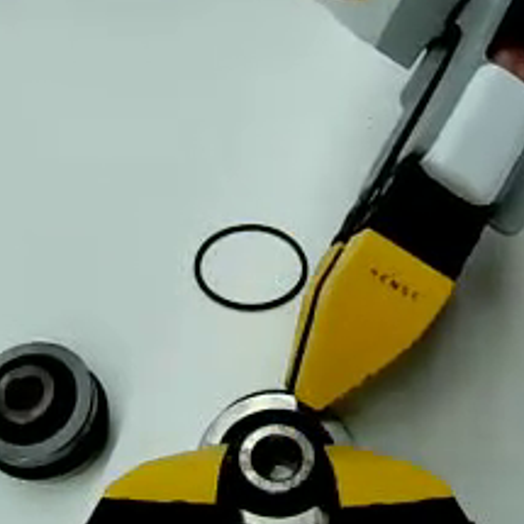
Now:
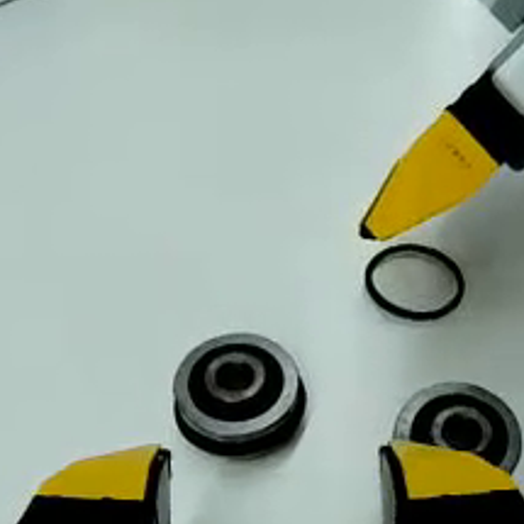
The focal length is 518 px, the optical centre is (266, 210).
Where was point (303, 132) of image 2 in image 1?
[148, 106]
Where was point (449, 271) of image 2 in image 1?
[293, 252]
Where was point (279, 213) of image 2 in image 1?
[107, 198]
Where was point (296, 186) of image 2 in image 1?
[130, 166]
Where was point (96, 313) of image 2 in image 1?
out of view
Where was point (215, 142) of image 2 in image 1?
[55, 124]
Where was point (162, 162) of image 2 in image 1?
out of view
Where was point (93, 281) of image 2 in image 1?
out of view
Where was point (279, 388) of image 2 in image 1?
[70, 406]
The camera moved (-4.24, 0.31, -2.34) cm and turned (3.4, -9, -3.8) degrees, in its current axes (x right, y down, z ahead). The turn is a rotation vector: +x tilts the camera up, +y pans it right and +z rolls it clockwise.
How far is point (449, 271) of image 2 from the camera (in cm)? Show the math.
Same point in image 1: (293, 252)
Lens distortion: too large to triangulate
Depth by eye ≈ 22.1 cm
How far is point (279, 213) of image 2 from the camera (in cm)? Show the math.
Same point in image 1: (107, 198)
Lens distortion: too large to triangulate
Depth by eye ≈ 26.2 cm
